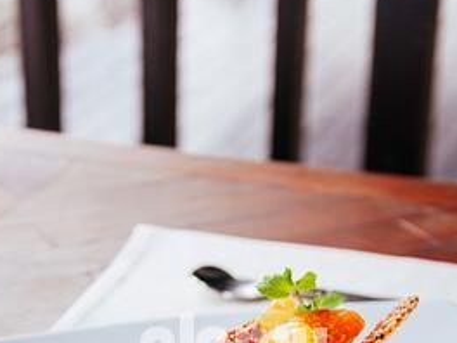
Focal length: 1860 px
Taking its longest dimension, the mint leaf sprig at (x=298, y=290) measures about 3.2 cm.
The depth of the mint leaf sprig at (x=298, y=290) is 68.7 cm.
The depth of the wafer cracker at (x=379, y=333) is 68.5 cm.
